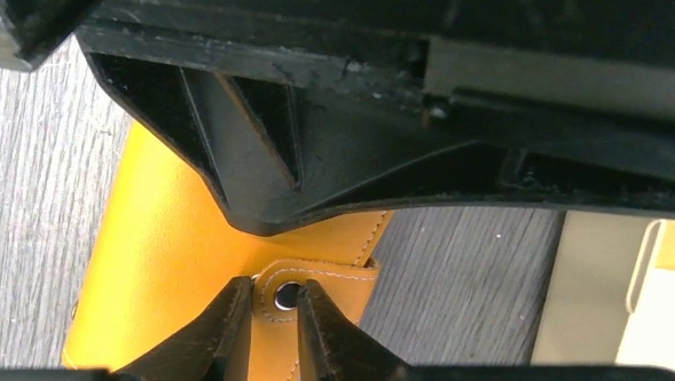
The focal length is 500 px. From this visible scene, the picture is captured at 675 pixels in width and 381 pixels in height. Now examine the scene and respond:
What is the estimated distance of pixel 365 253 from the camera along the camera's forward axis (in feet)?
0.486

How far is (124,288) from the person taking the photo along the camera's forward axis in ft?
0.452

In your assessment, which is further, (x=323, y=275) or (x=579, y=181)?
(x=323, y=275)

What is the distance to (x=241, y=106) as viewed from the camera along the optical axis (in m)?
0.074

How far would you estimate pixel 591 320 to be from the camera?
14.5cm

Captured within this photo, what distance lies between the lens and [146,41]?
0.060m

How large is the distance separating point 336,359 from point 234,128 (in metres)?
0.048

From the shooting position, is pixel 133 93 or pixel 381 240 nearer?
pixel 133 93

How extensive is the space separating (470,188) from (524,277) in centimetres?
11.4

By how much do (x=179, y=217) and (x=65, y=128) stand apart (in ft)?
0.155

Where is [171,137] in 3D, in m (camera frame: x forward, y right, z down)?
(0.093, -0.032, -0.010)

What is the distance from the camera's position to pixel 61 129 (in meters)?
0.143

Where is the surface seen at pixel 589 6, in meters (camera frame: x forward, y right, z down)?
(0.032, 0.015, -0.011)

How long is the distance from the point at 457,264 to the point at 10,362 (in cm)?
15.8

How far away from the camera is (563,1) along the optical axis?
0.033 meters

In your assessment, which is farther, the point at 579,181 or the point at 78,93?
the point at 78,93

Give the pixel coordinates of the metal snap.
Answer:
[288, 293]

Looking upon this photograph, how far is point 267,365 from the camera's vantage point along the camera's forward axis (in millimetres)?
149
